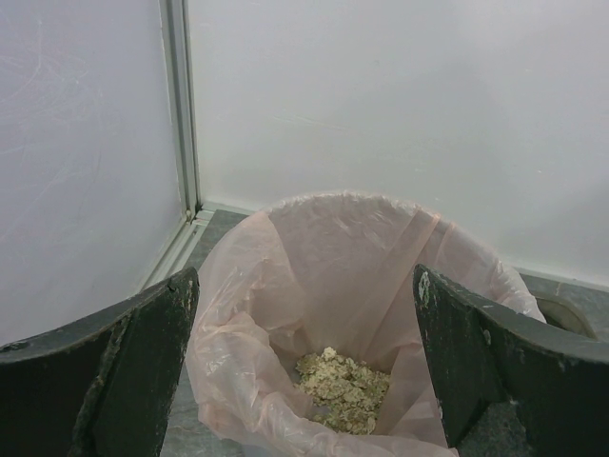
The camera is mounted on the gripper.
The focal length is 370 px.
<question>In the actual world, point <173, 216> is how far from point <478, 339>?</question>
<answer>69.6 centimeters</answer>
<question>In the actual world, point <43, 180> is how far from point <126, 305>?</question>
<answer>36.2 centimeters</answer>
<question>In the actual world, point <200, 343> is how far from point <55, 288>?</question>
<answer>31.4 centimeters</answer>
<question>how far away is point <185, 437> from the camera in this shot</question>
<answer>42.5 centimeters</answer>
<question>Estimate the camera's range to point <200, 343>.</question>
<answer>21.7 centimeters</answer>
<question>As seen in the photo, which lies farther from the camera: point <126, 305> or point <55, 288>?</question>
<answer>point <55, 288></answer>
